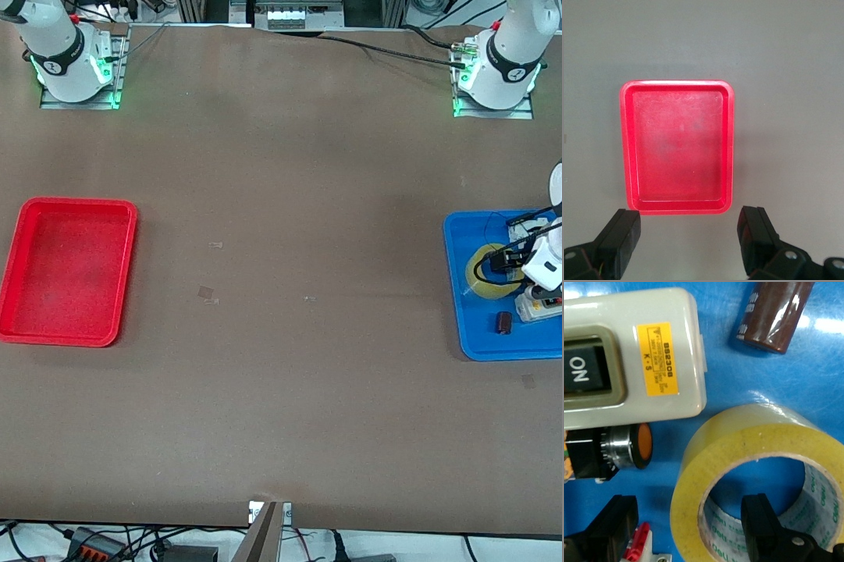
Question: Which way should you move, and how far in each direction, so you point directly at the switch box seen at x=599, y=361? Answer in a sentence.
Answer: Centering the claw on the switch box seen at x=599, y=361 means moving it 3.3 cm left and 9.1 cm up.

Question: What distance is the switch box seen at x=599, y=361 from the camera at? Answer in a sentence.
Answer: As far as I can tell, the switch box seen at x=599, y=361 is 9.9 cm from the camera.

